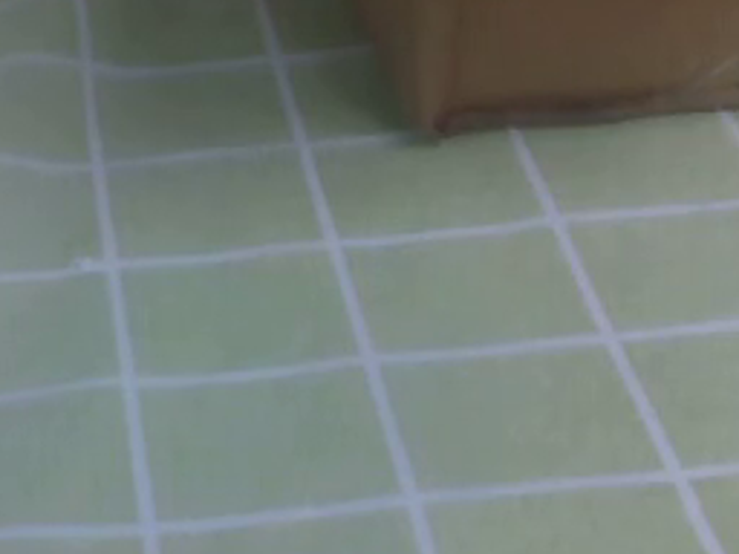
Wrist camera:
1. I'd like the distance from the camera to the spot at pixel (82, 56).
about 0.446 m
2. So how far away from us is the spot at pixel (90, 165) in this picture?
about 0.406 m
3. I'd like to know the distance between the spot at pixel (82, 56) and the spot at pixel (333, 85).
about 0.066 m
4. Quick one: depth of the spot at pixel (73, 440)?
about 0.330 m
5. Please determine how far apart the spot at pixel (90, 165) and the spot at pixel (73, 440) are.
about 0.095 m
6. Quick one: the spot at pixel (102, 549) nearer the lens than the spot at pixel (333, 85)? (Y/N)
Y
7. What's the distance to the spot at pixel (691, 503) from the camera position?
about 0.322 m
